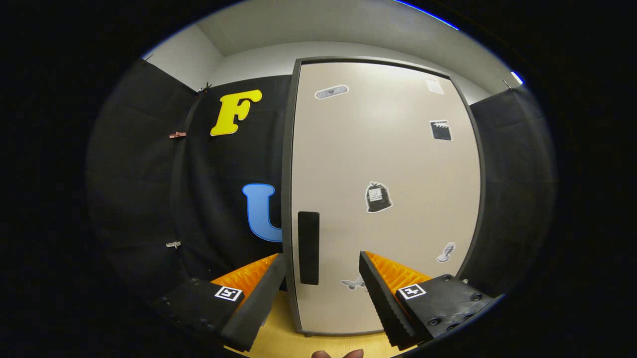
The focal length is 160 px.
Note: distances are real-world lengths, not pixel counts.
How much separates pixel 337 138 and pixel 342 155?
3.8cm

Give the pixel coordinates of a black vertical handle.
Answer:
(308, 247)

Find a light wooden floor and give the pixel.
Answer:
[278, 328]

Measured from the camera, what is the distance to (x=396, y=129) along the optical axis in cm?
27.5

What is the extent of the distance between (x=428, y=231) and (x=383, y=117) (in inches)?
10.73

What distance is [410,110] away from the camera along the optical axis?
0.275m

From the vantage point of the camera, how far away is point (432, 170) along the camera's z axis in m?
0.263

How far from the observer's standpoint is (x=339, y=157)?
28.1cm

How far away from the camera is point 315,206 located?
0.278m

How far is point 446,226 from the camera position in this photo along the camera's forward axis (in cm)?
25.2

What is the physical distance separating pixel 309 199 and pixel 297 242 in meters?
0.093

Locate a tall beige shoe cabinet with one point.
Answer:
(383, 163)

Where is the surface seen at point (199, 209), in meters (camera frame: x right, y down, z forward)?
(-0.571, 0.127, 0.603)

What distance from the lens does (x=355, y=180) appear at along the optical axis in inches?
10.86

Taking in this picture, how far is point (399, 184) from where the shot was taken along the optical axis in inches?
10.56

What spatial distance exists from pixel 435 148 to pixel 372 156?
0.143 m

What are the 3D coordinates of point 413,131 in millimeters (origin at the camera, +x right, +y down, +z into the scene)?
(184, -124, 272)
